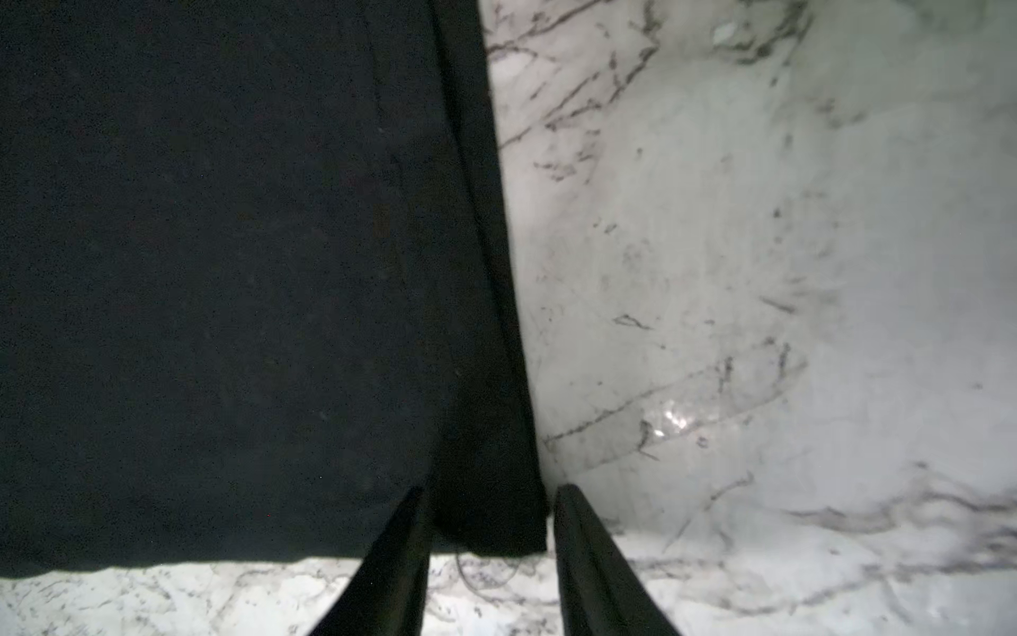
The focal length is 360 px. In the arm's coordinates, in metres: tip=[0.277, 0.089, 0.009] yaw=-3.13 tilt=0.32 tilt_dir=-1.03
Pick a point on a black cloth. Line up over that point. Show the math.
Black cloth: at (259, 325)
Where the gripper would land: (502, 497)
Offset right in the picture ≈ -0.069 m
Offset up in the picture ≈ 0.044 m
Picture right, in the arm's axes = (cos(yaw), sin(yaw)) = (cos(-3.13), sin(-3.13)) = (-1.000, -0.012)
Picture up, in the arm's axes = (-sin(yaw), cos(yaw)) = (0.012, -1.000)
Move = offset right × picture right + offset up × picture up = -0.069 × (-1.000, -0.012) + 0.044 × (0.012, -1.000) = (0.070, -0.043) m
Target = tip + move = (0.277, 0.089) + (0.070, -0.043) = (0.347, 0.046) m
Length of the move = √(0.070² + (-0.043)²) = 0.082 m
Already lined up (within 0.02 m)? 0.082 ≥ 0.02, so no
